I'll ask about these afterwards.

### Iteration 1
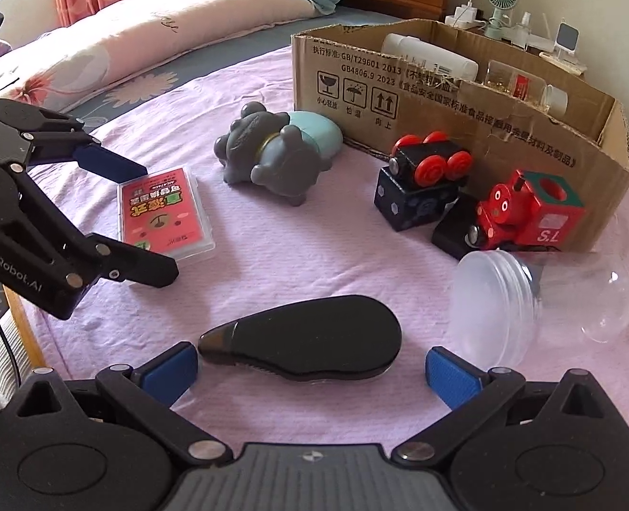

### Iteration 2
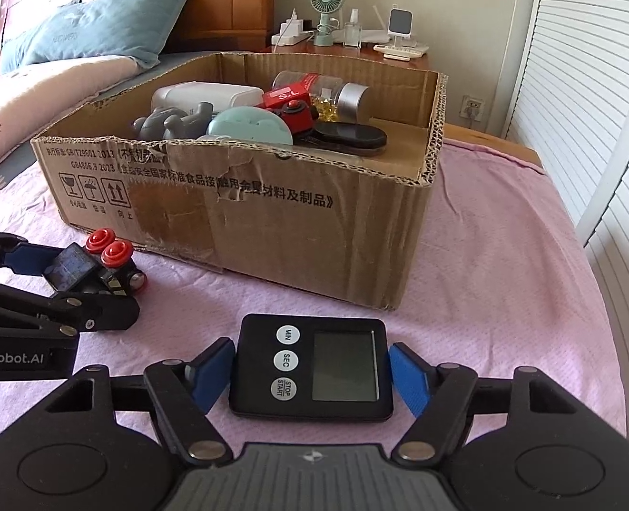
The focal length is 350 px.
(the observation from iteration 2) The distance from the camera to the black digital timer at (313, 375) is 5.1in.
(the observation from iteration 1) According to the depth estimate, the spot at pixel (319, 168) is 7.9in from the camera.
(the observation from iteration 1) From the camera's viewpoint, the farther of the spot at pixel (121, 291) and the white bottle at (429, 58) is the white bottle at (429, 58).
